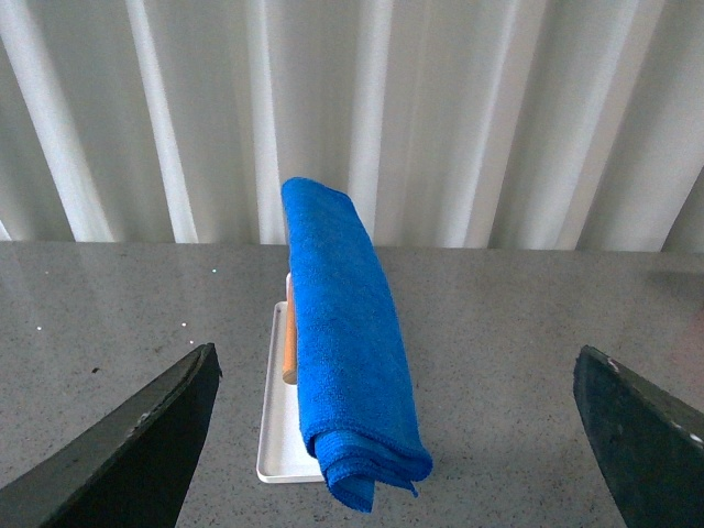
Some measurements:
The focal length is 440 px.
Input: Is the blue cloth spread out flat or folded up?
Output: The blue cloth is folded into a long, narrow bundle.
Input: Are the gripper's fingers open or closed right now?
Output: The gripper is open, with its fingers wide apart.
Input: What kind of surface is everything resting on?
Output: A grey, speckled flat surface
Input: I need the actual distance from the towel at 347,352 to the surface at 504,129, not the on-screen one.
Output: approx. 47.7 centimeters
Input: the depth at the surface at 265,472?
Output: approx. 37.5 centimeters
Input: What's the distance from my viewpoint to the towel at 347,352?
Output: approx. 30.5 centimeters
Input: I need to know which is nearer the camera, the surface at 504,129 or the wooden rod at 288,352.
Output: the wooden rod at 288,352
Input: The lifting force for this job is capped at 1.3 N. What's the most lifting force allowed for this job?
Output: 1.3 N
